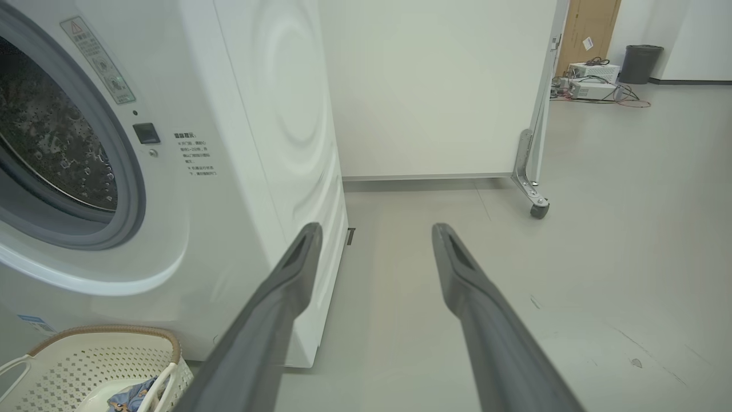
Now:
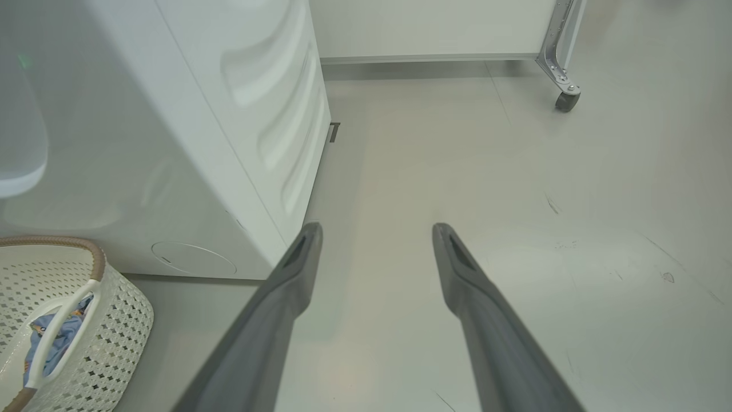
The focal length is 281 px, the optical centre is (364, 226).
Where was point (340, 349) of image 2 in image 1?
out of view
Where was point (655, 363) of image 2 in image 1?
out of view
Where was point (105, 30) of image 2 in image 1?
[247, 215]
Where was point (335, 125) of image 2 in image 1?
[351, 230]
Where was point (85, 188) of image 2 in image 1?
[187, 294]
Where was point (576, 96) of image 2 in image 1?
[546, 207]
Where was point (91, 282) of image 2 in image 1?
[172, 365]
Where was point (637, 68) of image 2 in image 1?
[598, 179]
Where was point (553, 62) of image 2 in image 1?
[525, 179]
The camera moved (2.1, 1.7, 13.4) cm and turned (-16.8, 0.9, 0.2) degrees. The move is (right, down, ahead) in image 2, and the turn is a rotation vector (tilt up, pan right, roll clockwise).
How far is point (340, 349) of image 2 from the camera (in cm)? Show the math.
Same point in image 1: out of view, so can't triangulate
Depth by eye: about 39.1 cm
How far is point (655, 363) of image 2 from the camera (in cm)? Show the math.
Same point in image 1: out of view, so can't triangulate
Depth by eye: about 34.2 cm
